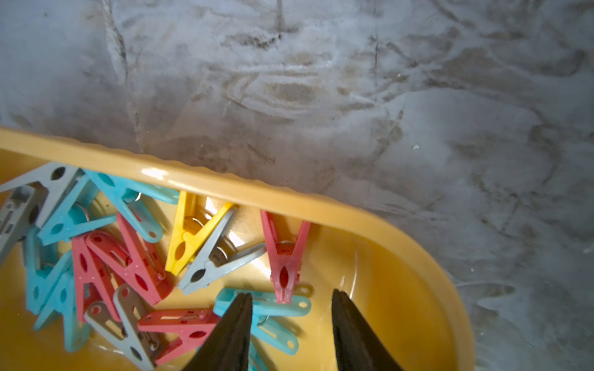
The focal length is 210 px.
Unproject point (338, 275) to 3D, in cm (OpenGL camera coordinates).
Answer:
(2.7, -5.1, -12.6)

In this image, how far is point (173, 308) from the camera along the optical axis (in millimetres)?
138

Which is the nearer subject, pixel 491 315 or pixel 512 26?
pixel 512 26

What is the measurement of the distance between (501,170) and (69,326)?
273mm

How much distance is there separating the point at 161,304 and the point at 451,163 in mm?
194

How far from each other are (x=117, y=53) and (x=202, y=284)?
0.438 ft

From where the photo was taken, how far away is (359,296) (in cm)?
12.6

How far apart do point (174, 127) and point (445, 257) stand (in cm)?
17.5

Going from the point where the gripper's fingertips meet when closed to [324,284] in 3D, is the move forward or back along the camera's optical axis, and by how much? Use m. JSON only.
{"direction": "forward", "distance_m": 0.032}

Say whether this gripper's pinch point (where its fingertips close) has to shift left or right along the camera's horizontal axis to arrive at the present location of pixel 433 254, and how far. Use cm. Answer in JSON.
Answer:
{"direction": "right", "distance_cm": 8.2}

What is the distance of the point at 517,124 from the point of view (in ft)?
0.353

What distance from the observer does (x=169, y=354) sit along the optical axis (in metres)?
0.133

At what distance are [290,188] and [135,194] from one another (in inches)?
3.53

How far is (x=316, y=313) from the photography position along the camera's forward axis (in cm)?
13.1

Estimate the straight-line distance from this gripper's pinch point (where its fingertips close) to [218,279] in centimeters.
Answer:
6.1

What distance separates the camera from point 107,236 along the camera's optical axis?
12.7 cm

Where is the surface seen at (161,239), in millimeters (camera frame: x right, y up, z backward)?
(-81, -32, -130)

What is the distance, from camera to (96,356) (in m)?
0.146

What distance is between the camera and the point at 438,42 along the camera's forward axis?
0.344 feet

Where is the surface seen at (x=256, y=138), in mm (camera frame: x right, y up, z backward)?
(-21, 25, -120)

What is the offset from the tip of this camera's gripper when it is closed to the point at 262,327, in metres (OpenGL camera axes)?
(-0.019, -0.030, -0.031)

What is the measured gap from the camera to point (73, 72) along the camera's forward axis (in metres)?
0.123

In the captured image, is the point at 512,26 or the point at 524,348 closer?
the point at 512,26

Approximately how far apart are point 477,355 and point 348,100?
0.166 m
